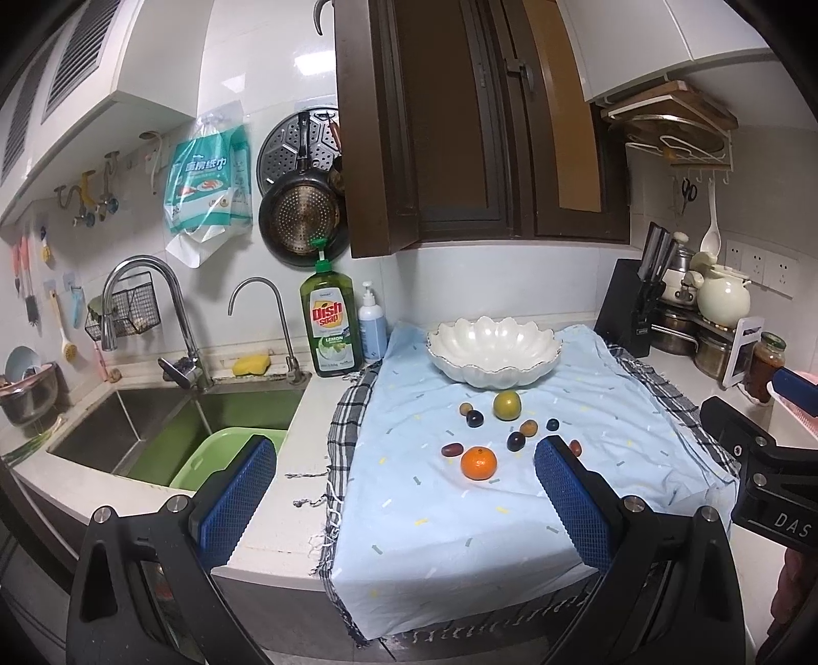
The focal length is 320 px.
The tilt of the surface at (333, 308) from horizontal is 90°.
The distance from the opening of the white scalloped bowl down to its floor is 2.4 inches.
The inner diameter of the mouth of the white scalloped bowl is 10.5 inches.
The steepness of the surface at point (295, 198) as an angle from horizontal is 88°.
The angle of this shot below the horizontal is 20°.
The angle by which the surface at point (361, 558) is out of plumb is 90°.
